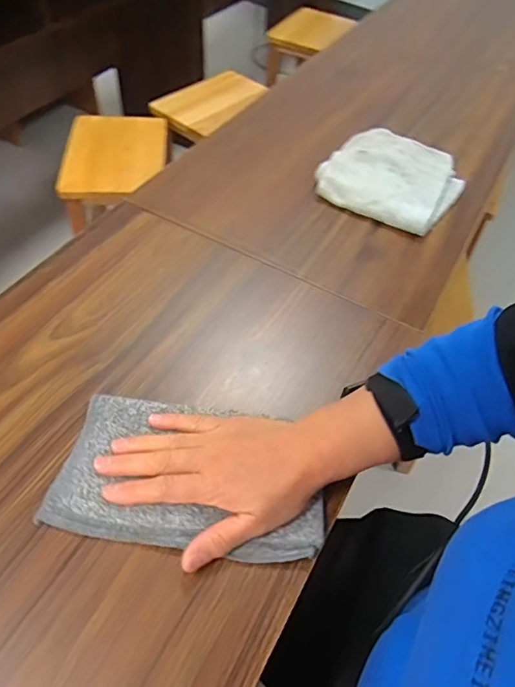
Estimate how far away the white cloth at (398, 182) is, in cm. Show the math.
Endpoints: (330, 154), (454, 203)
Actual size ~ 18.3 cm
Apparent size = sqrt((454 - 330)**2 + (203 - 154)**2) = 133 px
Focal length ~ 510 px
Distance from the camera = focal length * actual size / apparent size = 510 * 18.3 / 133 = 70.2 cm
